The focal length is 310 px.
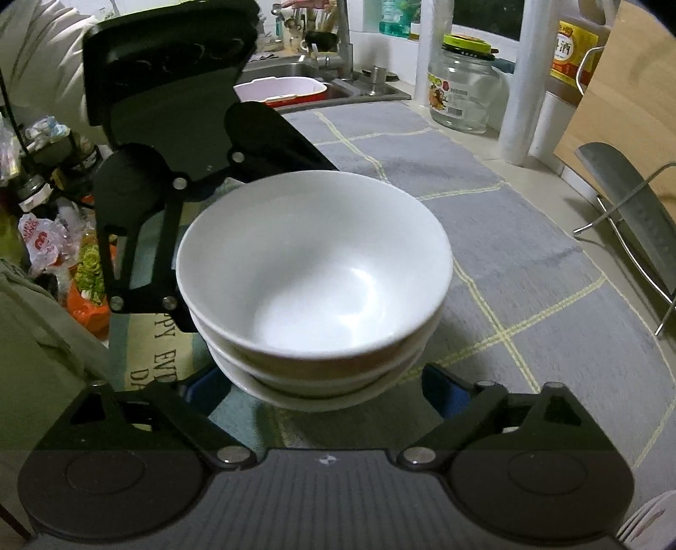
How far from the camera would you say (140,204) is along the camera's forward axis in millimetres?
132

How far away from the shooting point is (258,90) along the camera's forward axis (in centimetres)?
58.2

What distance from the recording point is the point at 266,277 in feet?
0.479

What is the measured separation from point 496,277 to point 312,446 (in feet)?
0.589

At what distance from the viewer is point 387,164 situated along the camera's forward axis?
1.024 feet

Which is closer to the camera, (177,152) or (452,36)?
(177,152)

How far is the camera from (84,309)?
1047mm

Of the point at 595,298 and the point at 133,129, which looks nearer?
the point at 133,129

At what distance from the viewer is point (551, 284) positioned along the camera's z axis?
212 mm

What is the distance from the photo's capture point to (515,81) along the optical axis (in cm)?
27.1

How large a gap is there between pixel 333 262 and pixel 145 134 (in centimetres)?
12.3

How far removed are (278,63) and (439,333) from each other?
3.441 ft

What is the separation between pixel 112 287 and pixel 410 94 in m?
0.612

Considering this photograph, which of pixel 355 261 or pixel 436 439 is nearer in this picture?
pixel 436 439

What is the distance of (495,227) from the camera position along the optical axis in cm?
25.5

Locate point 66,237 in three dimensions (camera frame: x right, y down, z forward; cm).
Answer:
(-147.8, -29.8, 130.1)

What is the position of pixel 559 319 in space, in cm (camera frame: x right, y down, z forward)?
(17.7, 2.3, 19.2)
